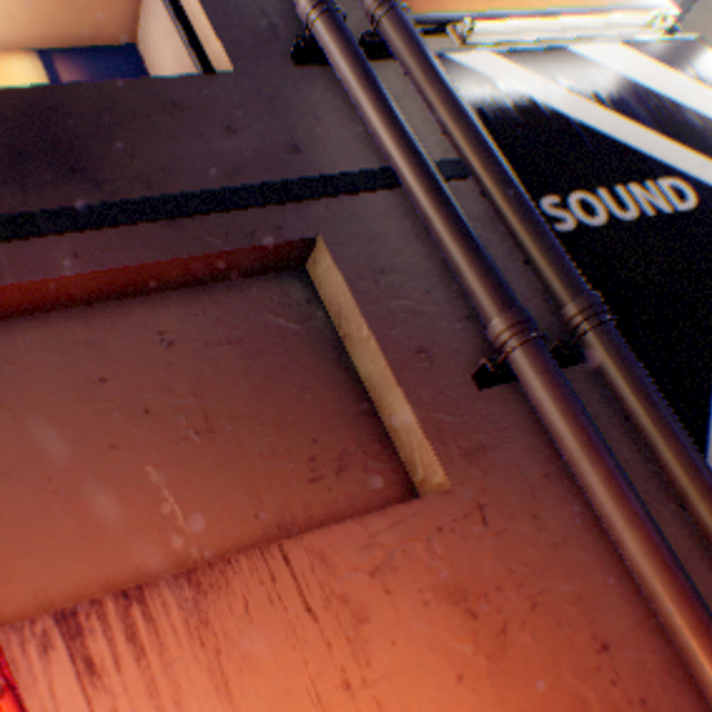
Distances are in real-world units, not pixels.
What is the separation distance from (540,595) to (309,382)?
160 centimetres

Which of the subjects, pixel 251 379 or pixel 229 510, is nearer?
pixel 229 510

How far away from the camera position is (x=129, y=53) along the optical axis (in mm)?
6547

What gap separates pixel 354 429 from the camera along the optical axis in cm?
435

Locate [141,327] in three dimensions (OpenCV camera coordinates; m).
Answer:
(-1.18, -0.14, 4.24)

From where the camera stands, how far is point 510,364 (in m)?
4.27

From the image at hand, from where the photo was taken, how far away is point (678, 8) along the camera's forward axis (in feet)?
34.2

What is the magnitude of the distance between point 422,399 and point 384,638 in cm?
129

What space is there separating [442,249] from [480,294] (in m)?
0.37

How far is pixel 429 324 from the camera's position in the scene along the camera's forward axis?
15.0ft

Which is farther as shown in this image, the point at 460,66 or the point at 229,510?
the point at 460,66

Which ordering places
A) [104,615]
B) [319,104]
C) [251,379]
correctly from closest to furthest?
[104,615], [251,379], [319,104]

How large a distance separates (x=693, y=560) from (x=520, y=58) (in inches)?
141

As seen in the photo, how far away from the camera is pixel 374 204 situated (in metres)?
4.96

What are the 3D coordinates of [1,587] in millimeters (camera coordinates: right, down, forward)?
(-1553, 1016, 3248)

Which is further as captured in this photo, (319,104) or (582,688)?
(319,104)

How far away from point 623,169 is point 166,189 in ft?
9.85

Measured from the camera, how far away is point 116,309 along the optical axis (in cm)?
425

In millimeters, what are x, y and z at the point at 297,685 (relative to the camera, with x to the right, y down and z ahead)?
(-255, 1369, 3198)

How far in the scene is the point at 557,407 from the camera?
407 centimetres

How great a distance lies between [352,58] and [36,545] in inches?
134

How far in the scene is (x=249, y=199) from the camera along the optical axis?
4.64m

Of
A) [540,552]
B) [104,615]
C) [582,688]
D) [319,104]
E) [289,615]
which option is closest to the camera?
[104,615]
